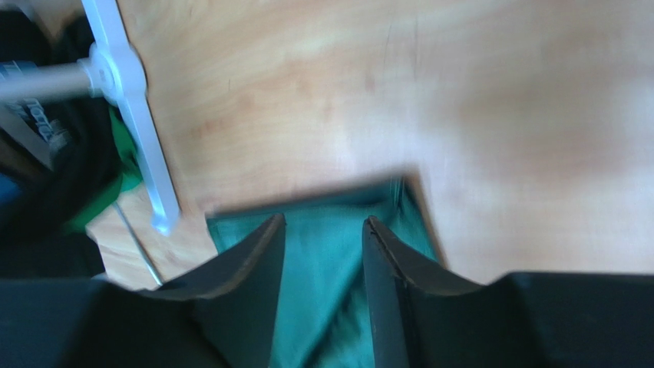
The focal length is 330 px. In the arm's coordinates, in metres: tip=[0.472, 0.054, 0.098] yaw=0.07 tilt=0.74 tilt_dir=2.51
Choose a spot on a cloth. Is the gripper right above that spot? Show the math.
Cloth: at (323, 336)
Spot straight below the gripper: (396, 165)
Gap right in the image ≈ -0.062 m
Gap up in the image ≈ -0.200 m
Image right, in the arm's axes = (cos(yaw), sin(yaw)) = (cos(0.07), sin(0.07)) = (0.998, 0.070)
Image up, in the arm's axes = (-sin(yaw), cos(yaw)) = (-0.070, 0.998)
Move = gap right × image right + gap up × image up = -0.062 × (0.998, 0.070) + (-0.200) × (-0.070, 0.998) = (-0.048, -0.204) m
Target = tip + move = (0.472, 0.054) + (-0.048, -0.204) = (0.424, -0.150) m
Length of the move = √((-0.048)² + (-0.204)²) = 0.210 m
Lined up (within 0.02 m)? 0.210 ≥ 0.02, so no
